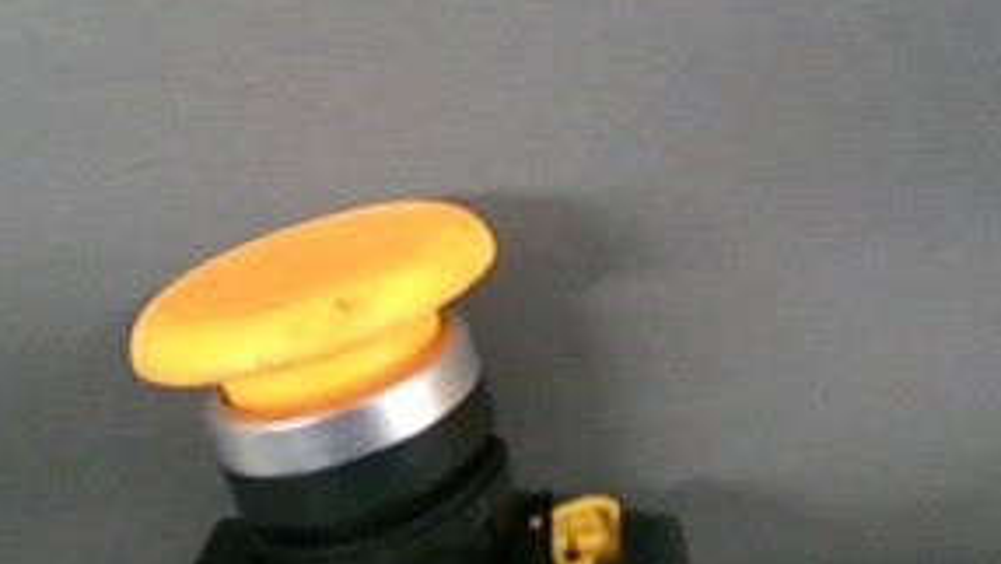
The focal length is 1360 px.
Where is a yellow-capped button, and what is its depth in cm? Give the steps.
Position in the image: (306, 320)
Edge pixels: (140, 375), (492, 257)
Apparent size = sqrt((492 - 140)^2 + (375 - 257)^2) = 371 px
Actual size ≈ 3.9 cm
Depth = focal length * actual size / apparent size = 1360 * 3.9 / 371 = 14.3 cm
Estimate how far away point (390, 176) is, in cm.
16.6
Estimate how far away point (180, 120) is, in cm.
16.6
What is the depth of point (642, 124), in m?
0.16
